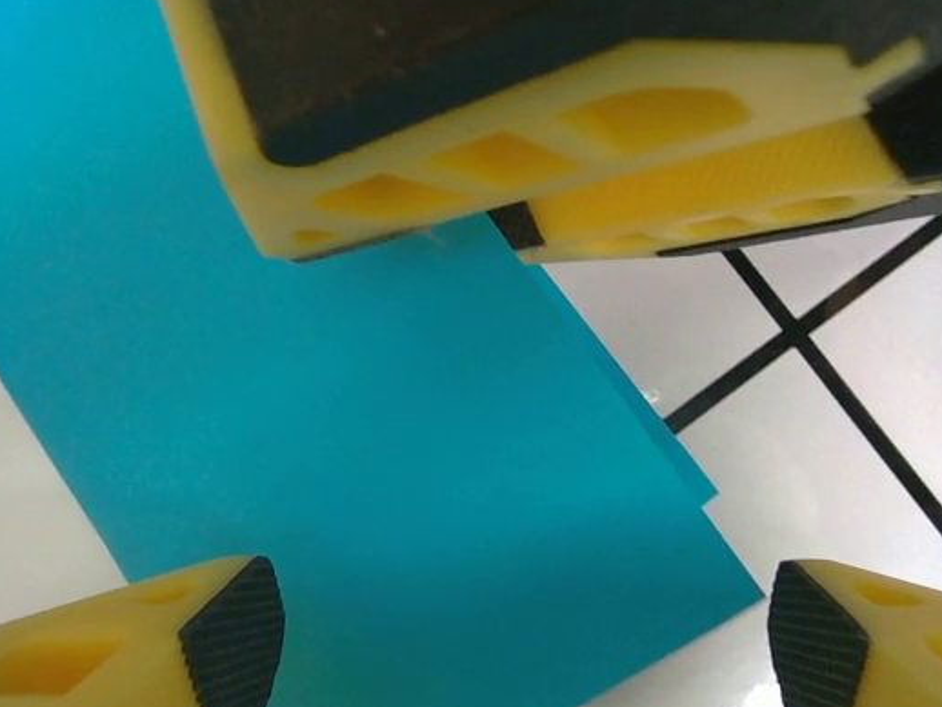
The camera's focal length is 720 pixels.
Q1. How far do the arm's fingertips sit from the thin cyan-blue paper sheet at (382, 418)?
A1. 5 centimetres.

